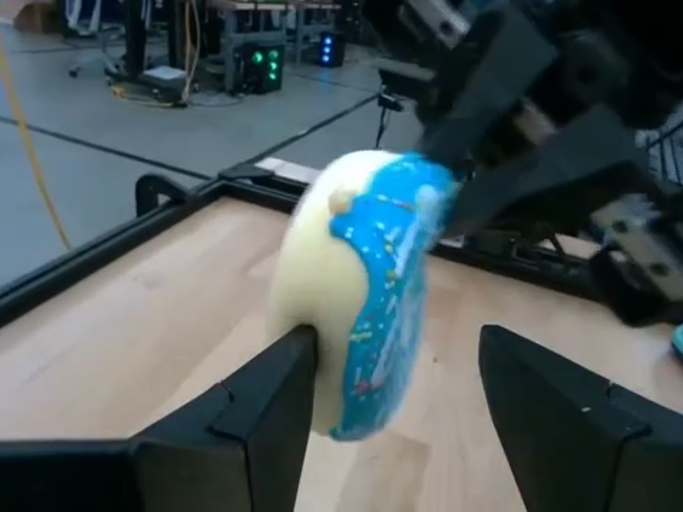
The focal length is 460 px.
(1) What depth does the camera see the donut at [372, 285] at?
Solution: 3.9 inches
(2) How far does the spot at pixel [128, 34] lie from the point of view of this shot?
Solution: 154.3 inches
(3) Say the depth of the spot at pixel [292, 306].
Solution: 4.1 inches
(4) Distance from camera to the spot at pixel [372, 265]: does it exceed 2.6 inches?
Solution: Yes
(5) What distance is the spot at pixel [461, 309] from the camera at?
Solution: 18.9 inches
(6) Camera distance of the spot at pixel [66, 477]?
Solution: 1.4 inches
(7) Say the depth of the spot at pixel [208, 245].
Solution: 20.5 inches
